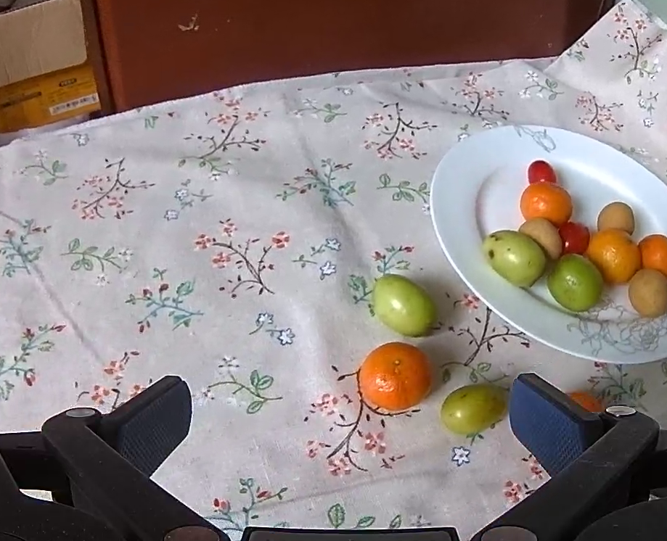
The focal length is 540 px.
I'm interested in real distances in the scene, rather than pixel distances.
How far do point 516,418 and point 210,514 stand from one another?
0.478 feet

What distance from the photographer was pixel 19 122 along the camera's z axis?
0.479 m

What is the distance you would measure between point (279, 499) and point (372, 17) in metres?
0.336

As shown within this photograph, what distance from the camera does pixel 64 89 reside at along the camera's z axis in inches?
18.67

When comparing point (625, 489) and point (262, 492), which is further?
point (262, 492)

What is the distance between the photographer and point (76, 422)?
92 millimetres

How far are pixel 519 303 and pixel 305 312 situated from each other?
0.115 m

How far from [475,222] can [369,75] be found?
0.546 feet

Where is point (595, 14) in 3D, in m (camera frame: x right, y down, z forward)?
(0.246, -0.241, 0.426)

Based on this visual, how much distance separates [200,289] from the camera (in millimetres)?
289

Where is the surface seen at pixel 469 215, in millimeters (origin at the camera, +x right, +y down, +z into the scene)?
(83, -33, 324)

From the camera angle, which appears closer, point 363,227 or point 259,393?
point 259,393

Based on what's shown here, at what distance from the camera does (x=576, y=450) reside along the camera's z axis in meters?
0.098

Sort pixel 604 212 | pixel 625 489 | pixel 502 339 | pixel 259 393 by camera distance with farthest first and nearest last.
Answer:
1. pixel 604 212
2. pixel 502 339
3. pixel 259 393
4. pixel 625 489

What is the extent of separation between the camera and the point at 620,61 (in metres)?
0.411

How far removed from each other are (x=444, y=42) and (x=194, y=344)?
1.037 ft

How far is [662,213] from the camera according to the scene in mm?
342

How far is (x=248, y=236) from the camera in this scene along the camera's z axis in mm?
315

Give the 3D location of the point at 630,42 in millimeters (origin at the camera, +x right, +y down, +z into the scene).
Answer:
(257, -197, 389)

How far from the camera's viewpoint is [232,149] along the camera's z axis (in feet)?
1.192

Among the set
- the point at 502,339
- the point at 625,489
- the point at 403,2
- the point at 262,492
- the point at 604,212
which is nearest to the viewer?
the point at 625,489

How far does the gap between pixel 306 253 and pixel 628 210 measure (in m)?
0.208

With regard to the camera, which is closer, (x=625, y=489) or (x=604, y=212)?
(x=625, y=489)
